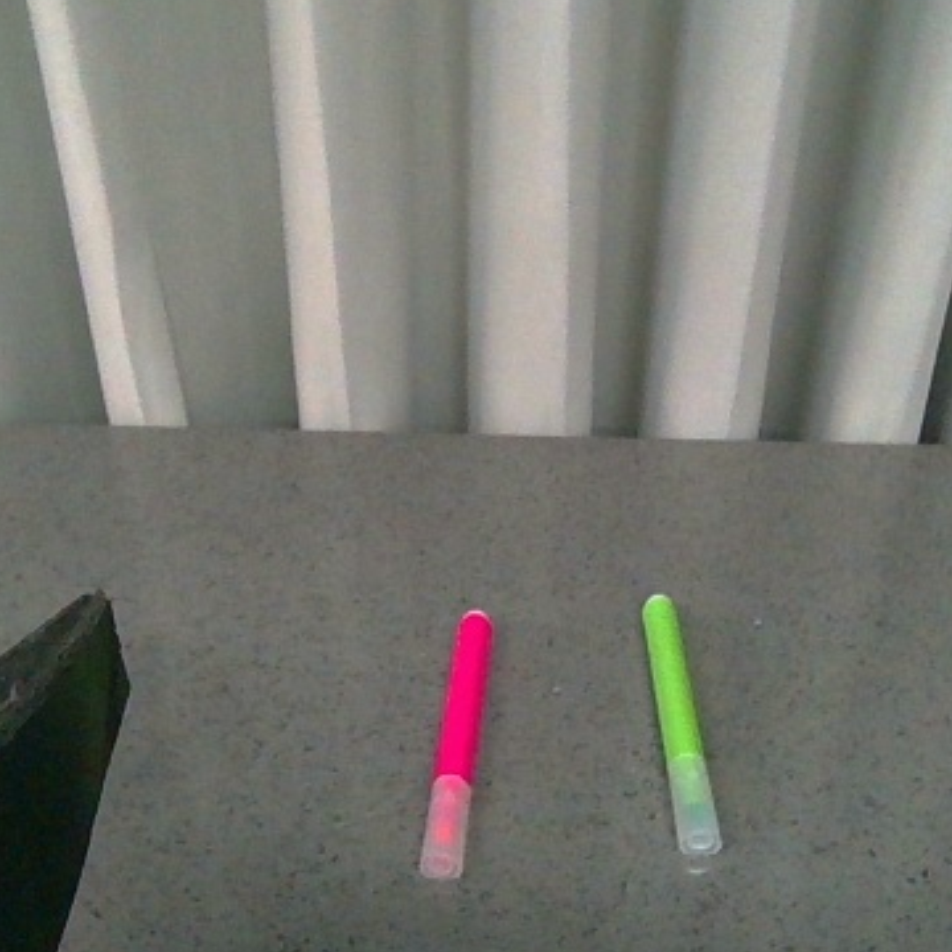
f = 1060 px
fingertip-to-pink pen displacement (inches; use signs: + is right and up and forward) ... [0.0, -10.3, 10.3]
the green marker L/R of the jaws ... right
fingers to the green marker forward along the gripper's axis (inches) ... 9.3
